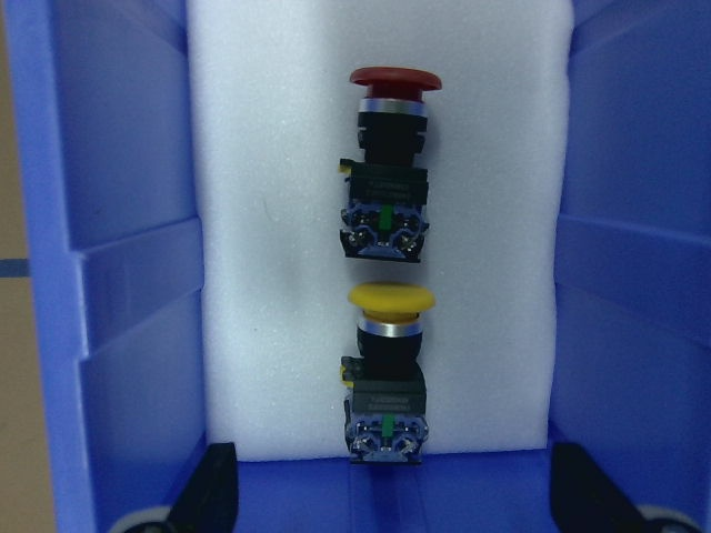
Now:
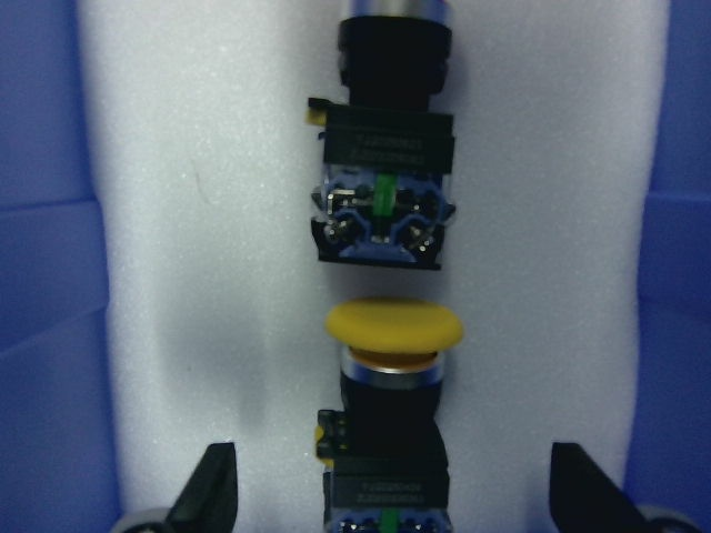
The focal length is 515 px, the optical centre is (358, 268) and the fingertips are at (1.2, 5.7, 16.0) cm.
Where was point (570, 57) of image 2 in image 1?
[505, 126]
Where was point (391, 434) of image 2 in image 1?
[389, 367]
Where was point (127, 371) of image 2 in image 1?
[214, 331]
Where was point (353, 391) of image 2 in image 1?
[365, 339]
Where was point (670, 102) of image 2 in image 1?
[571, 155]
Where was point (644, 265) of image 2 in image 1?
[558, 262]
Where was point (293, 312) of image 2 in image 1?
[326, 291]
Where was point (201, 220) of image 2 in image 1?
[266, 231]
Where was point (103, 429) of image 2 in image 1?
[197, 370]
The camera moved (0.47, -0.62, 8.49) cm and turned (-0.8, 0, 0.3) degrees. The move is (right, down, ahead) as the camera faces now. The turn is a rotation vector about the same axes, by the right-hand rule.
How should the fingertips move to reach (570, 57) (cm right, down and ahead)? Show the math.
In image 1: (505, 126)
Lens distortion: small
Without the rotation = (505, 126) rotated by (0.8, 0, -0.3) degrees = (505, 117)
Shift in x = 505 - 570 = -65 px
Pixels from centre = 505 - 358 = 147 px
Depth = (focal length · move right - pixels from centre · move ahead) / shift = (515 · 0.47 - 147 · 8.49) / (-65) = (242.05 - 1248.03) / (-65) = -1005.98 / (-65) = 15.5 cm
Right of the camera = (x - centre x) · depth / focal length = (570 - 358) · 15.5 / 515 = 6.4 cm
Down from the camera = (y - centre y) · depth / focal length = (57 - 268) · 15.5 / 515 = -6.4 cm
From the fingertips = (right, down, depth) - fingertips = (6.4, -6.4, 15.5) - (1.2, 5.7, 16.0) = (5.2, -12.1, -0.5) cm
Between the fingers? no
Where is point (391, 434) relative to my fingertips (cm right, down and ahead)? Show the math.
In image 1: (389, 367)
Lens distortion: small
Without the rotation = (389, 367) rotated by (0.8, 0, -0.3) degrees = (389, 359)
Shift in y = 359 - 434 = -75 px
Pixels from centre = 359 - 268 = 91 px
Depth = (focal length · move down - pixels from centre · move ahead) / shift = (515 · (-0.62) - 91 · 8.49) / (-75) = (-319.3 - 772.59) / (-75) = -1091.89 / (-75) = 14.6 cm
Right of the camera = (x - centre x) · depth / focal length = (391 - 358) · 14.6 / 515 = 0.9 cm
Down from the camera = (y - centre y) · depth / focal length = (434 - 268) · 14.6 / 515 = 4.7 cm
From the fingertips = (right, down, depth) - fingertips = (0.9, 4.7, 14.6) - (1.2, 5.7, 16.0) = (-0.3, -1.0, -1.4) cm
Between the fingers? maybe
